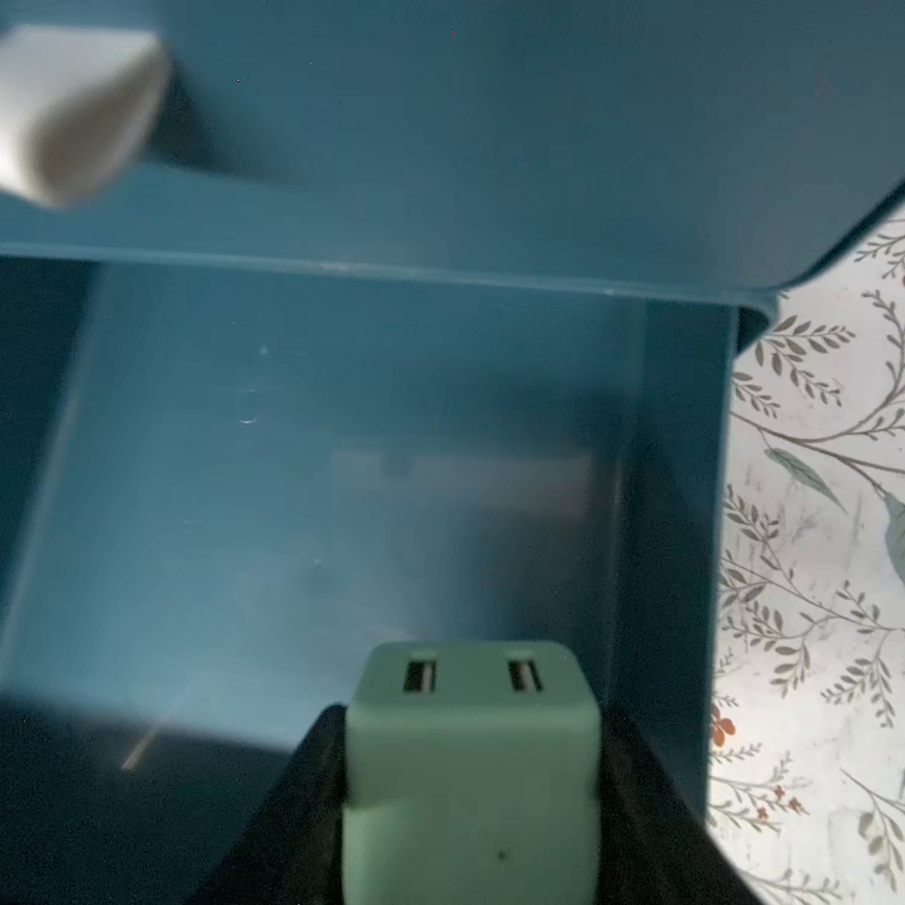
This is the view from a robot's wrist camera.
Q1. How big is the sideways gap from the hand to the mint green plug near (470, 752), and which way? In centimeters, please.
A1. Looks like 0.2 cm to the left.

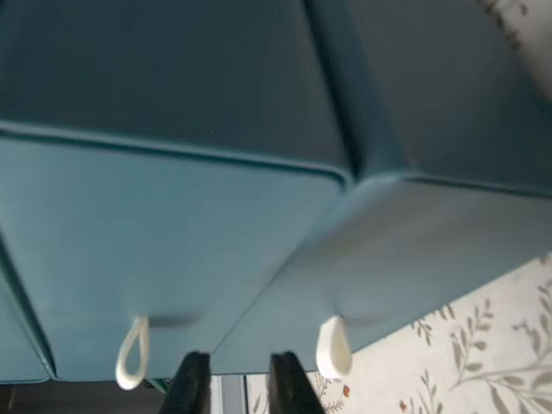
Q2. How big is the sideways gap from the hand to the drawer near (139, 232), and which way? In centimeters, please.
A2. Looks like 2.4 cm to the left.

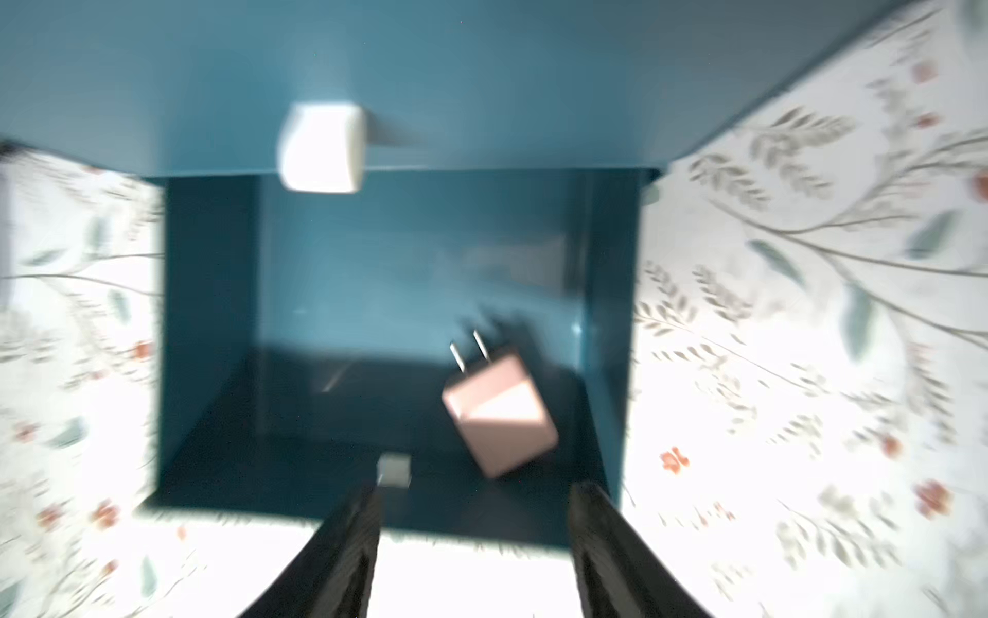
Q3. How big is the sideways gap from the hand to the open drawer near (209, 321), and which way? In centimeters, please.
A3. Looks like 12.9 cm to the left.

